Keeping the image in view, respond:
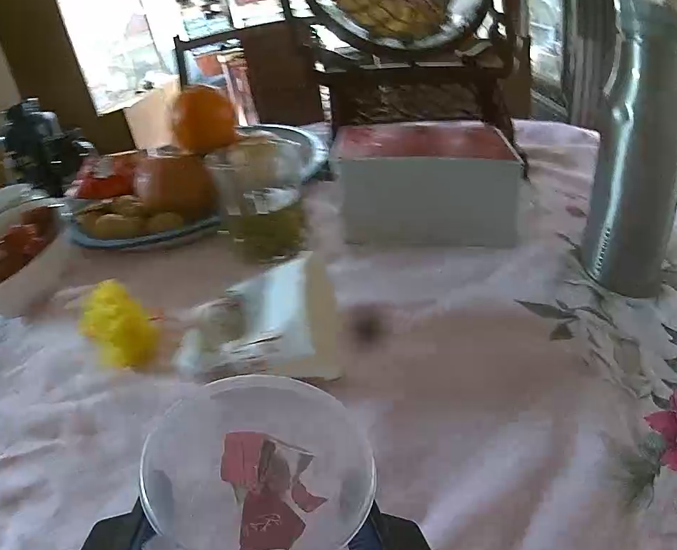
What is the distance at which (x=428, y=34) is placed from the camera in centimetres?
43.0

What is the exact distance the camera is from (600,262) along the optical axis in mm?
295

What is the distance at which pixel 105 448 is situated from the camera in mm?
207

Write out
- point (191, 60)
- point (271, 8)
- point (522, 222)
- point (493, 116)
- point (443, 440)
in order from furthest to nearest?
point (271, 8) → point (191, 60) → point (493, 116) → point (522, 222) → point (443, 440)

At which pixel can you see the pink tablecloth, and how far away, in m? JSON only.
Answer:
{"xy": [505, 456], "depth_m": 0.186}

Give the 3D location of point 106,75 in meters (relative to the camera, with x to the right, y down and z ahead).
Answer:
(-1.222, -1.218, 2.086)

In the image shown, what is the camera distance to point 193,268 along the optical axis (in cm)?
35.0

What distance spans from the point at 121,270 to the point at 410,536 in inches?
14.24

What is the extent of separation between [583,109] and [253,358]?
165.5cm

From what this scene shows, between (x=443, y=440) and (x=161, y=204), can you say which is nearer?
(x=443, y=440)

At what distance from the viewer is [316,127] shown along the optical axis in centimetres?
59.3

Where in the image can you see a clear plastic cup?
(257,470)

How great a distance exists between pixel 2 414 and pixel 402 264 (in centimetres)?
31.3

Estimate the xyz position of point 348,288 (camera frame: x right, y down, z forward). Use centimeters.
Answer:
(0.7, 0.9, 30.6)

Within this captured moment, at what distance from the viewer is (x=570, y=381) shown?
0.220m

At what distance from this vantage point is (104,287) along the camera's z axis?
0.251m

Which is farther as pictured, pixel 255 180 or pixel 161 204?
pixel 161 204

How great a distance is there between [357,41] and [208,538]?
478mm

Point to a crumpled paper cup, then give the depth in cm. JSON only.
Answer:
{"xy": [276, 321], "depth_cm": 20.5}

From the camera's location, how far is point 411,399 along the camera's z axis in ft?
0.722
